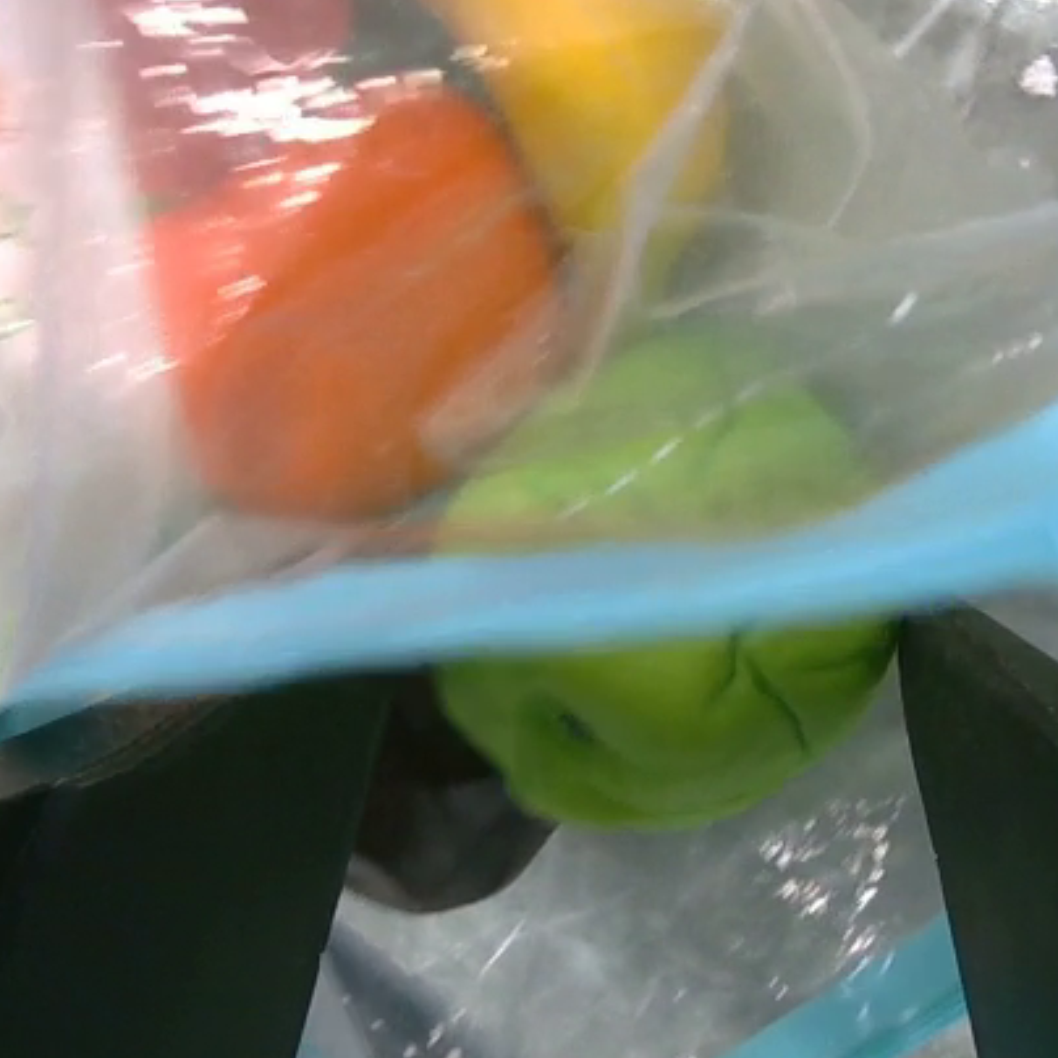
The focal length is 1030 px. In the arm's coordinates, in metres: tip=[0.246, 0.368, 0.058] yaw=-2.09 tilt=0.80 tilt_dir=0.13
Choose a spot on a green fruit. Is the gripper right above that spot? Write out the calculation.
Green fruit: pixel (666, 734)
Spot straight below the gripper: (640, 606)
Gap right in the image ≈ 0.010 m
Gap up in the image ≈ -0.013 m
Image right, in the arm's axes = (cos(yaw), sin(yaw)) = (cos(-2.09), sin(-2.09)) = (-0.496, -0.868)
Image up, in the arm's axes = (-sin(yaw), cos(yaw)) = (0.868, -0.496)
Move = gap right · image right + gap up · image up = 0.010 · (-0.496, -0.868) + (-0.013) · (0.868, -0.496) = (-0.016, -0.002) m
Goal = tip + move = (0.246, 0.368) + (-0.016, -0.002) = (0.230, 0.366) m
Distance to move = √((-0.016)² + (-0.002)²) = 0.016 m
Lined up (within 0.02 m)? 0.016 < 0.02, so yes
